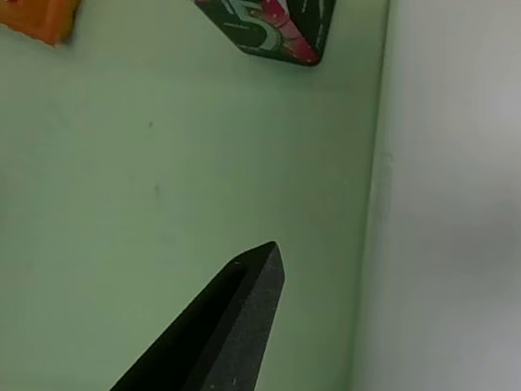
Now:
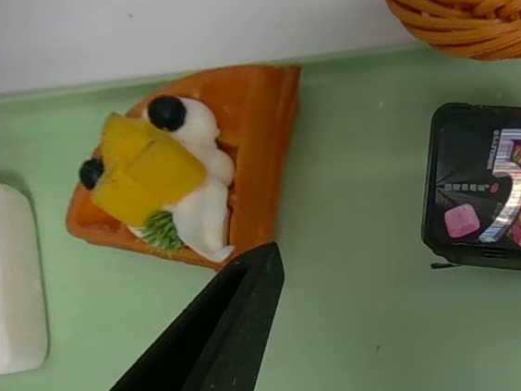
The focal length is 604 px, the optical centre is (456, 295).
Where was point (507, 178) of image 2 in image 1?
out of view
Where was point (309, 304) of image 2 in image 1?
[99, 83]
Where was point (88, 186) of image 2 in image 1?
out of view
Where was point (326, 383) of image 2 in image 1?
[102, 151]
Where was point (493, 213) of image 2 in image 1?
out of view
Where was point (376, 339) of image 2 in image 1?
[152, 118]
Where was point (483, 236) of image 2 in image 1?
out of view
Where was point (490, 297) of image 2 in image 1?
[254, 93]
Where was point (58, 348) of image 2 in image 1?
out of view
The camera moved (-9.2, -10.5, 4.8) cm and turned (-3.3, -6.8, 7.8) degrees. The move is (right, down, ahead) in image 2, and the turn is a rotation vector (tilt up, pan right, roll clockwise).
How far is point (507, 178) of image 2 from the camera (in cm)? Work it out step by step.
Match in image 1: out of view, so can't triangulate
Depth ≈ 16.3 cm
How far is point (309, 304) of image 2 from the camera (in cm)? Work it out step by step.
Match in image 1: (99, 83)
Lens distortion: small
Corrected for the turn = (99, 83) rotated by (3.3, 6.8, -7.8) degrees = (158, 102)
Parallax in y = 102 − 304 = -202 px
Pixels from centre = 102 − 295 = -193 px
Depth = (focal length × move down − pixels from centre × move ahead) / parallax = (604 × (-10.5) − (-193) × 4.8) / (-202) = (-6342 − (-926.4)) / (-202) = -5415.6 / (-202) = 26.8 cm
